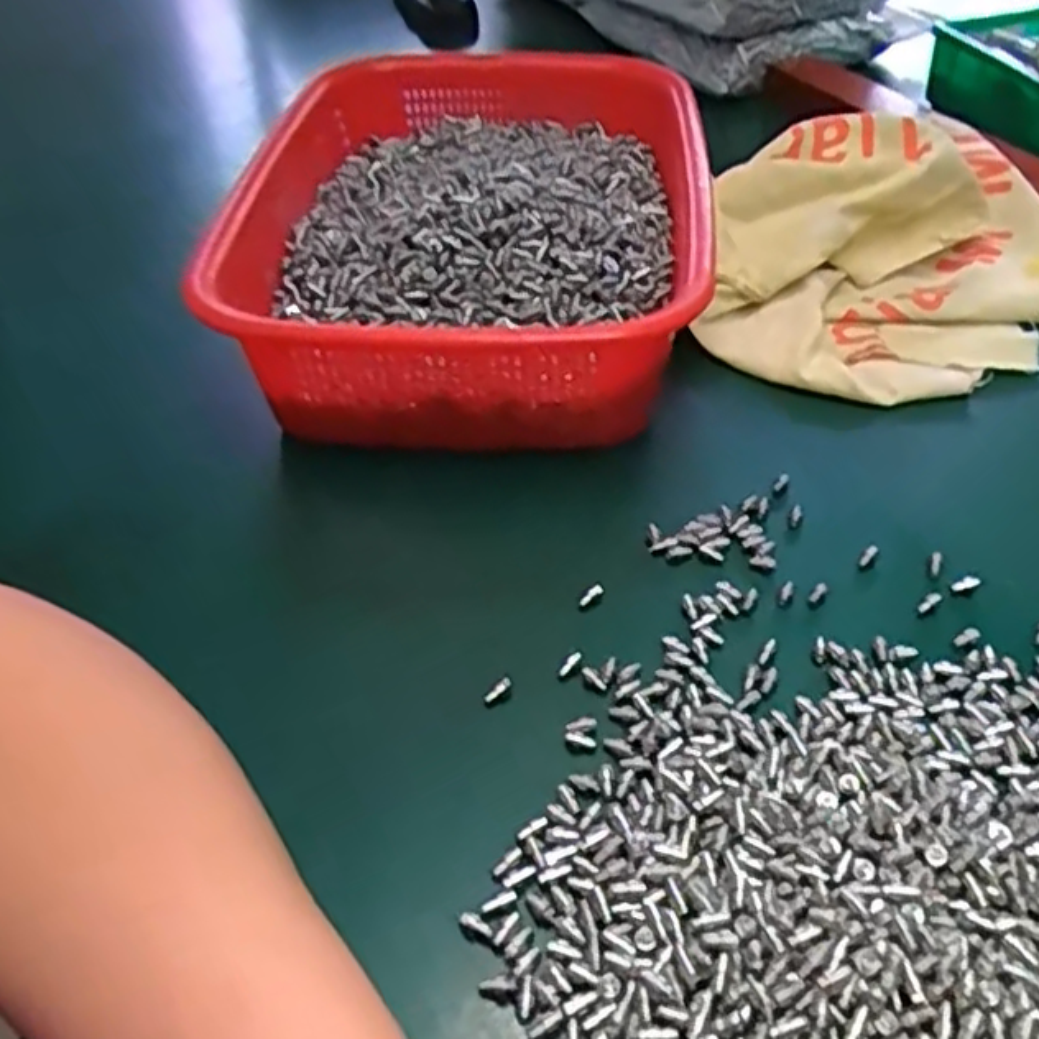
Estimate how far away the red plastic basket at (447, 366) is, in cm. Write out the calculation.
Edges: (183, 273), (714, 270)
Physical span ≈ 25.8 cm
Span in the image = √((714 − 183)² + (273 − 270)²) = 531 px
Focal length ≈ 990 px
Distance = focal length × physical span ÷ span in the image = 990 × 25.8 ÷ 531 = 48.1 cm
